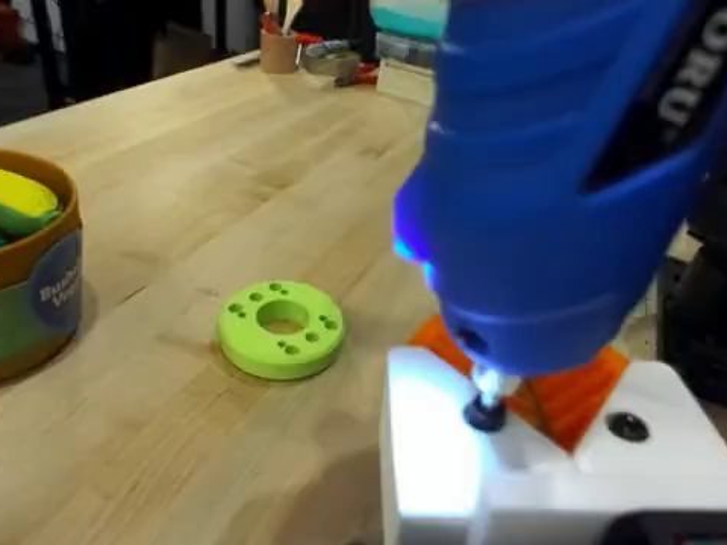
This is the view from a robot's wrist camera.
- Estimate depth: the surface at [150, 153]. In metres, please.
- It's 0.586m away.
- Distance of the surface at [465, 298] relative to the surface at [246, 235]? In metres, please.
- ~0.420m
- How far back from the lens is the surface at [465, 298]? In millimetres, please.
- 89mm from the camera.
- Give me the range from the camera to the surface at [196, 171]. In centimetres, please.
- Close to 56.8cm.
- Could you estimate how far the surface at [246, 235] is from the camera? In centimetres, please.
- Its depth is about 49.0cm.
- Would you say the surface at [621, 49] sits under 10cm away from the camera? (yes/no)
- yes
